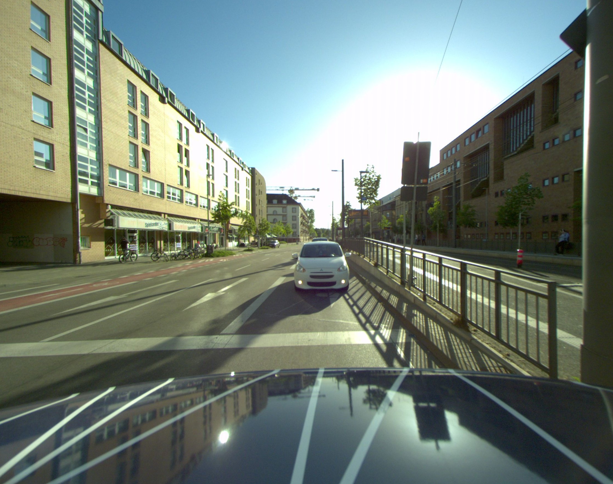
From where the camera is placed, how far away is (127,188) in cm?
2383

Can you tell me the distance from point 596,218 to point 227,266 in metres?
17.5

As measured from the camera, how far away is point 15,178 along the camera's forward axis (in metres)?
15.4

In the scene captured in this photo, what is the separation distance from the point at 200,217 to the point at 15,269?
71.4 ft

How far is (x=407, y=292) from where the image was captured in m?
5.62

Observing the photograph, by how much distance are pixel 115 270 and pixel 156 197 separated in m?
13.0

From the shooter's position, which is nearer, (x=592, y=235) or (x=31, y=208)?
(x=592, y=235)

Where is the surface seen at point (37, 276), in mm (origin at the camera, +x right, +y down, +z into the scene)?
(-13876, 1783, 14002)

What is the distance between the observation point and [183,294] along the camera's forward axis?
336 inches

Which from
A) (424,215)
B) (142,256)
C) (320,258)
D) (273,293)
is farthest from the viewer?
(424,215)

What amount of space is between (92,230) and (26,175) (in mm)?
5863

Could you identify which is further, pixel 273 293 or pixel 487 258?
pixel 487 258

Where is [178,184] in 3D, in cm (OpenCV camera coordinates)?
(-1539, -688, 3149)

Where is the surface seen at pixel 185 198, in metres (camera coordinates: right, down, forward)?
(-15.26, -5.55, 33.14)

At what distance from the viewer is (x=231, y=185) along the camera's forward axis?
49.3 meters

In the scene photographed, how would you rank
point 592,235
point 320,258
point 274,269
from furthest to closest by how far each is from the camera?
point 274,269, point 320,258, point 592,235

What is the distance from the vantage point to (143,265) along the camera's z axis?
769 inches

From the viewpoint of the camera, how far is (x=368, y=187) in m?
15.7

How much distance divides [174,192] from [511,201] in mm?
33426

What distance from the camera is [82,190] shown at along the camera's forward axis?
19580mm

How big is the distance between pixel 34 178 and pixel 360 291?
20759mm

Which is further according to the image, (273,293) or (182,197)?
(182,197)

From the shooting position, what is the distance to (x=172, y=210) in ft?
99.8
